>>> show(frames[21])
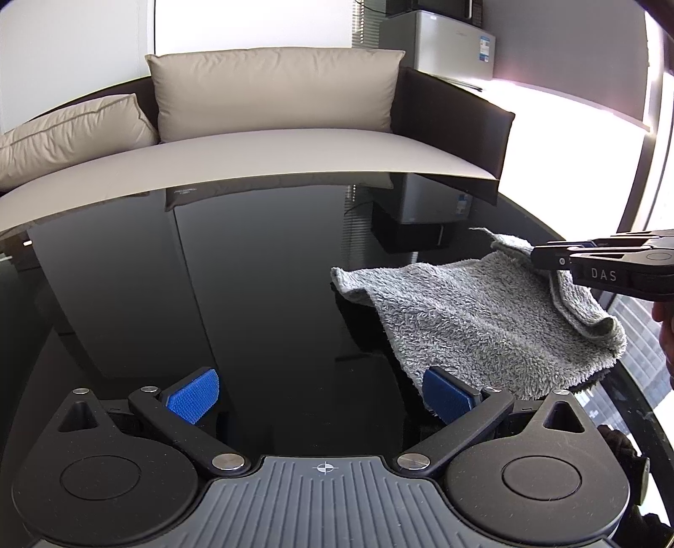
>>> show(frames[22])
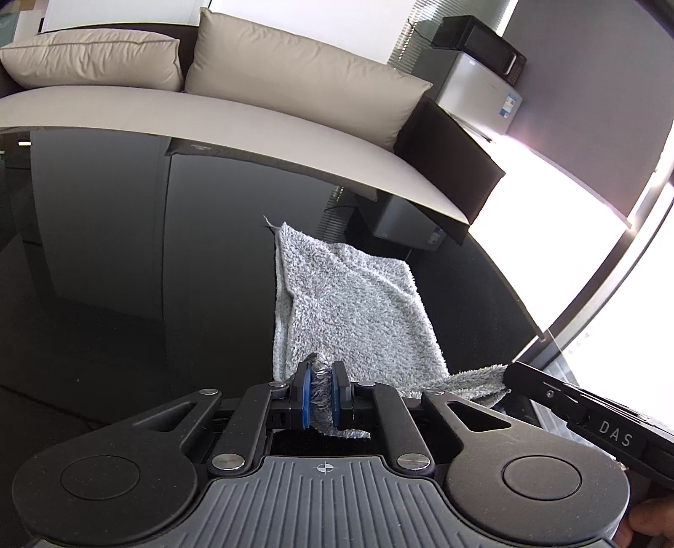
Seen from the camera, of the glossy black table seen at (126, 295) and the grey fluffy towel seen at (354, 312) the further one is the grey fluffy towel.
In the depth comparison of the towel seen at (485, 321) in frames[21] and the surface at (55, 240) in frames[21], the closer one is the towel seen at (485, 321) in frames[21].
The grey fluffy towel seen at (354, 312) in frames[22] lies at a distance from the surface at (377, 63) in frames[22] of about 47.5in.
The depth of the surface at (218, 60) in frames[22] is 34.8in.
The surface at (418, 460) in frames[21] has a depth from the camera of 2.5in.
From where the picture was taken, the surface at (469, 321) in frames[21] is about 7.5in away.
